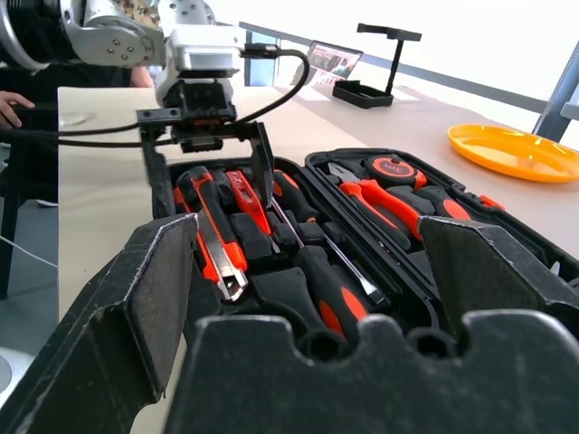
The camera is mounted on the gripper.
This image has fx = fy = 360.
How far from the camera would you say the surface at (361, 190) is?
About 33.6 cm from the camera.
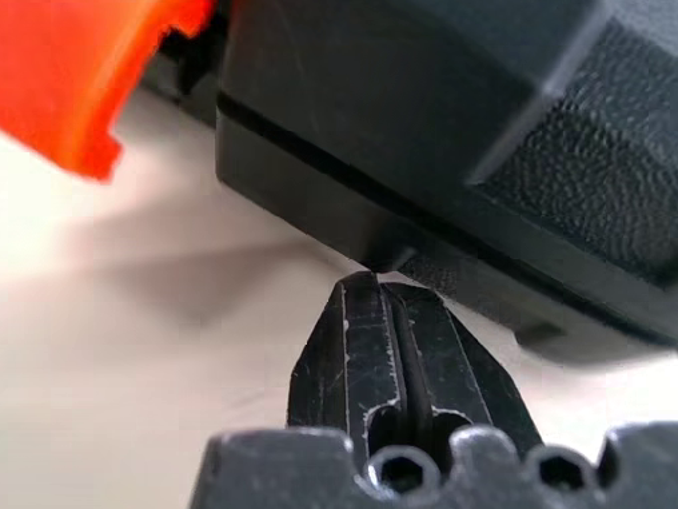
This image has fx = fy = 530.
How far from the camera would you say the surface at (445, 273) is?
About 8.8 cm from the camera.
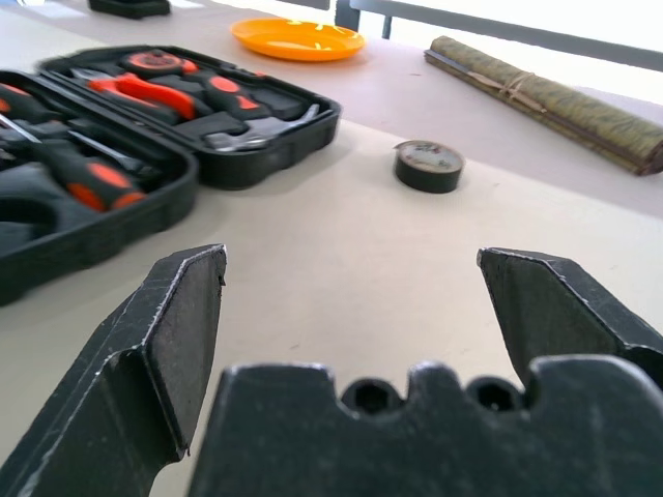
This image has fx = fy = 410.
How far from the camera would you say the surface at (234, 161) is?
About 25.4 cm from the camera.
